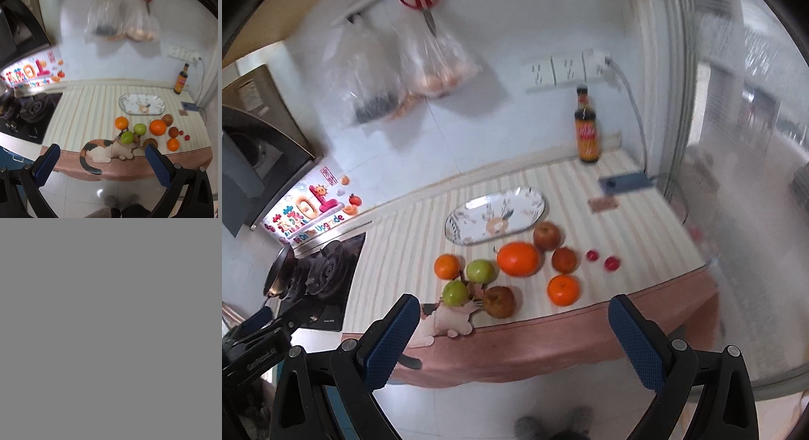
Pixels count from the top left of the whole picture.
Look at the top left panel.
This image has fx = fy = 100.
What's the distance from my viewpoint to the sauce bottle at x=181, y=80? (in millimeters)
Answer:
548 mm.
How far are the gas stove at x=34, y=109 and the sauce bottle at x=181, y=80 from each other? (in millimeters)
Answer:
1000 mm.
Distance of the empty oval patterned plate at x=142, y=104 relative to the spot at x=18, y=70? (in millimeters)
Answer:
981 mm.
At what distance from the camera does the gas stove at x=34, y=109 appear? (in millimeters)
Answer:
557 mm.
What is the distance between the camera and the empty oval patterned plate at x=142, y=104? (in millimeters)
Answer:
564 mm.
How far off is the spot at x=112, y=64 from whoever took this picture? (in millimeters)
Answer:
588 mm.
What's the distance to the spot at x=18, y=70 from the camera position? (in millimeters)
Answer:
566 mm.
